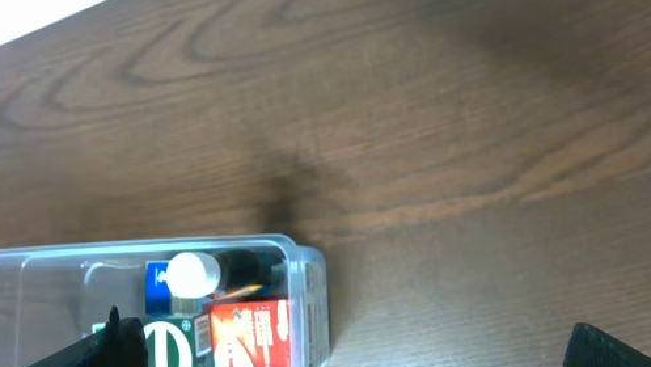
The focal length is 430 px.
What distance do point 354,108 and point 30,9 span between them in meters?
0.419

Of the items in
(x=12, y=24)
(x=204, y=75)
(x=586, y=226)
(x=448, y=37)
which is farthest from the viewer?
(x=12, y=24)

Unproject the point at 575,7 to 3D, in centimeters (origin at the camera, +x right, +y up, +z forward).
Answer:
(21.6, 15.2, 35.6)

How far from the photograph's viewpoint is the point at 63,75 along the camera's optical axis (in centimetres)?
54.2

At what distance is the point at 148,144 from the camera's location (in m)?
0.485

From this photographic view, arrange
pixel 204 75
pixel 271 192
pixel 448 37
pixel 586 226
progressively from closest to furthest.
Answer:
pixel 586 226, pixel 448 37, pixel 271 192, pixel 204 75

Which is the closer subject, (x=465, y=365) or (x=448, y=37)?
(x=465, y=365)

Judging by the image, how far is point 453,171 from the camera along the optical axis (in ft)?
1.218

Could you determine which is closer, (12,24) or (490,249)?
(490,249)

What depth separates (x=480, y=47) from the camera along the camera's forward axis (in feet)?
1.241

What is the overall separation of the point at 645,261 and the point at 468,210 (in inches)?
5.54

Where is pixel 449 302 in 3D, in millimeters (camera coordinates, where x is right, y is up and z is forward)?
(108, -102, 357)

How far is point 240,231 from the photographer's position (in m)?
0.433

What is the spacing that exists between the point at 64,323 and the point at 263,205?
254 mm

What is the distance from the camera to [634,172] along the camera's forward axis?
1.059 feet

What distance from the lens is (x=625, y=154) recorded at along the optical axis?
12.87 inches

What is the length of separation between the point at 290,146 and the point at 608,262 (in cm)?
29.9

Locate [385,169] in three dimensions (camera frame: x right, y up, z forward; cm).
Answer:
(5.6, 1.3, 39.2)

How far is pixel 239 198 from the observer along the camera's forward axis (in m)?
0.439

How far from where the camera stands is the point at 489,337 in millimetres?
342

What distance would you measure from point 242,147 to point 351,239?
14.9 cm

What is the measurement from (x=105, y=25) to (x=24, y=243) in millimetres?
277

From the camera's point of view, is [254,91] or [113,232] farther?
[113,232]
